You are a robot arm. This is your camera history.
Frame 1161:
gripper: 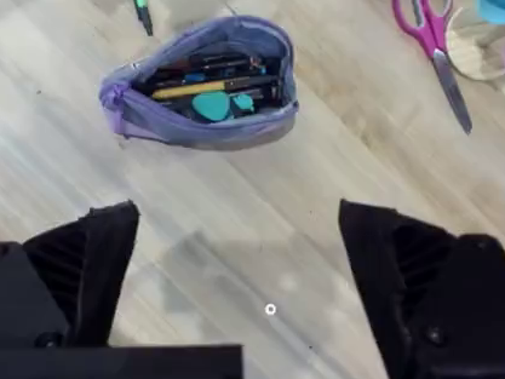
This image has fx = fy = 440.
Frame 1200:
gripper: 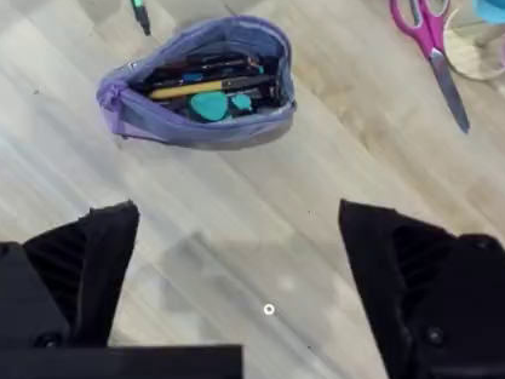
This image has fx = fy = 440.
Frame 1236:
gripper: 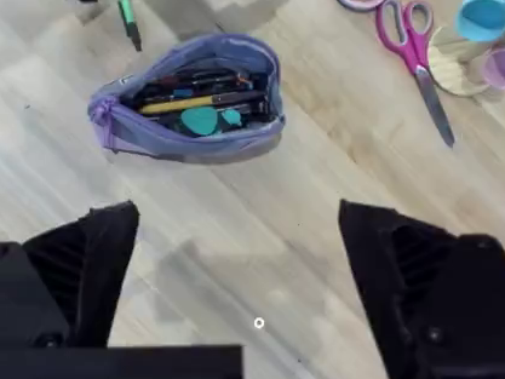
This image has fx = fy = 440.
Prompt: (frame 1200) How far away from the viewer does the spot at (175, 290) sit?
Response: about 514 mm

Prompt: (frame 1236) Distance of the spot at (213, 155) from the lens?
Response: about 535 mm

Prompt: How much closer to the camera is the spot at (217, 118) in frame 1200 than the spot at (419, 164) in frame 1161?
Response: 75 mm

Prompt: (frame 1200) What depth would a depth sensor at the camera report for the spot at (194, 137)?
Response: about 497 mm

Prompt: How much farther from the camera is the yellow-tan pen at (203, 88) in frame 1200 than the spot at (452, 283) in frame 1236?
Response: 373 mm

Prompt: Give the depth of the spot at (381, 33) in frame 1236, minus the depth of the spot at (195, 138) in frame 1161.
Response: 83 mm

